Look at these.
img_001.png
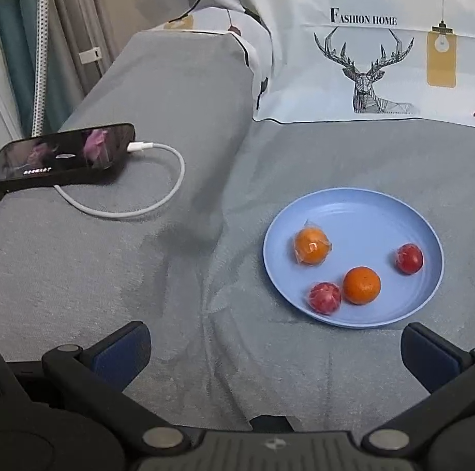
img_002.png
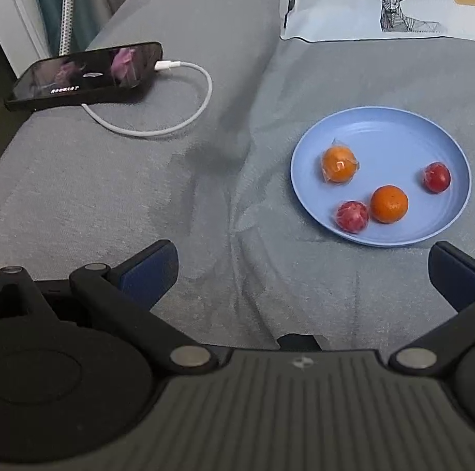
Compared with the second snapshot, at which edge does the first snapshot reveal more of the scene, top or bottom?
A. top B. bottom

A. top

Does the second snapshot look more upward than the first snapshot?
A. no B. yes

A. no

